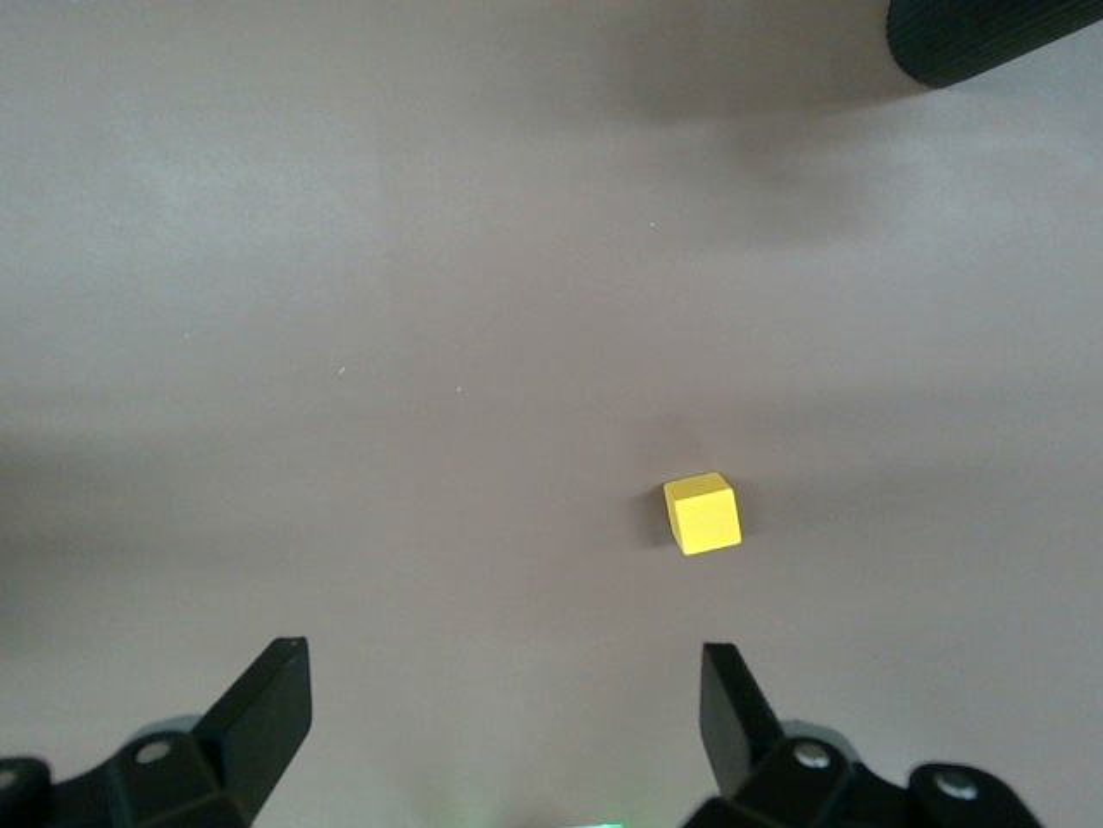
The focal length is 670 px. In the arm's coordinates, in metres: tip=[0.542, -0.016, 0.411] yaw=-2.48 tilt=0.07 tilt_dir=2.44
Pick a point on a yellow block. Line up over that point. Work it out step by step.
Yellow block: pixel (702, 509)
Spot straight below the gripper: (530, 397)
Gap right in the picture ≈ 0.138 m
Gap up in the picture ≈ -0.088 m
Picture right, in the arm's axes = (cos(yaw), sin(yaw)) = (cos(-2.48), sin(-2.48)) = (-0.789, -0.614)
Picture up, in the arm's axes = (-sin(yaw), cos(yaw)) = (0.614, -0.789)
Move = gap right × picture right + gap up × picture up = 0.138 × (-0.789, -0.614) + (-0.088) × (0.614, -0.789) = (-0.163, -0.015) m
Goal = tip + move = (0.542, -0.016) + (-0.163, -0.015) = (0.379, -0.031) m
Distance to move = √((-0.163)² + (-0.015)²) = 0.164 m
Lined up already (within 0.02 m)? 0.164 ≥ 0.02, so no
